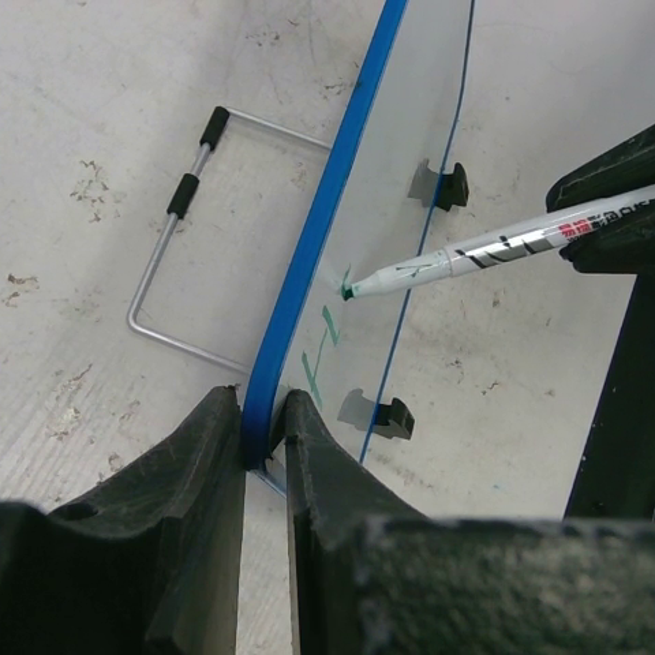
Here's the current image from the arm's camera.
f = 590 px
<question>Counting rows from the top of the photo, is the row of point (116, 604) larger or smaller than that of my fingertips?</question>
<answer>larger</answer>
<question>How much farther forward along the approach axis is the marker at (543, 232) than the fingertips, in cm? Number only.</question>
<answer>5.0</answer>
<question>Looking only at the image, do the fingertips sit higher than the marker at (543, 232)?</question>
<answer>no</answer>
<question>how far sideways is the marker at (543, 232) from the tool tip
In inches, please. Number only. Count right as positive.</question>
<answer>+3.2</answer>
